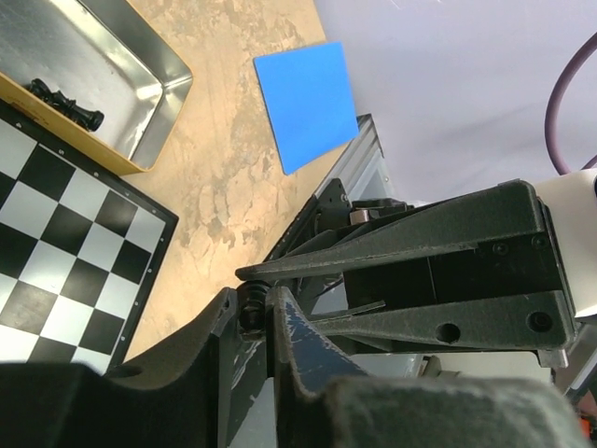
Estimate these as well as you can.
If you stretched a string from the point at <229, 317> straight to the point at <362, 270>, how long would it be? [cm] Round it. roughly 11 cm
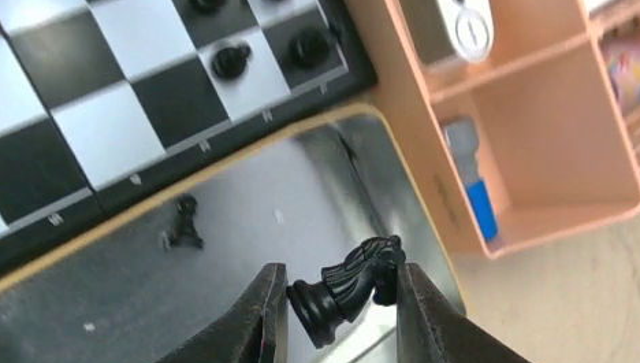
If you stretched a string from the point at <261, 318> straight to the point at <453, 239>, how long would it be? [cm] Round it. roughly 21 cm
